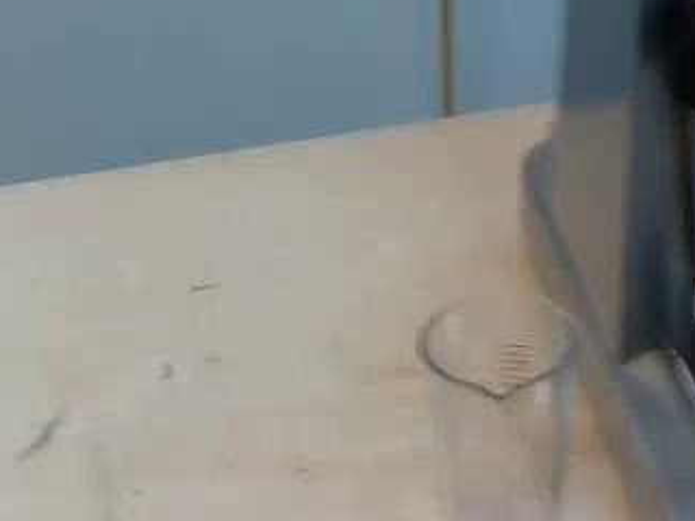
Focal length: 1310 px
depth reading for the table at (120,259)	72 cm
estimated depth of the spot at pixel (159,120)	141 cm
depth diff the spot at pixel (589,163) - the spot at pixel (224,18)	-81 cm
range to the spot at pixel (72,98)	139 cm
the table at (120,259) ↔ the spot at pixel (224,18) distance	68 cm
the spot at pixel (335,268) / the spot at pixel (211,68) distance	74 cm
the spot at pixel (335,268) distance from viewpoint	69 cm
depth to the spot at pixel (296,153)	80 cm
